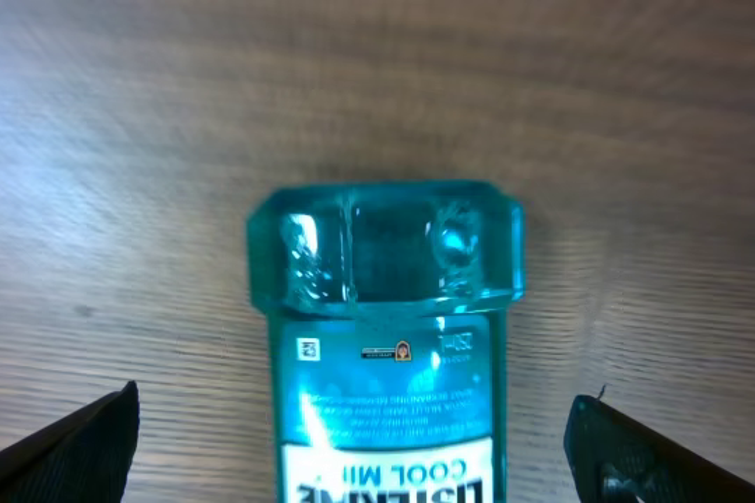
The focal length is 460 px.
Question: how much to nudge the hand left or right for the bottle
Answer: Right: 0.4 inches.

Question: What advance is still needed to bring the fingertips level with the bottle?
Answer: 1.3 inches.

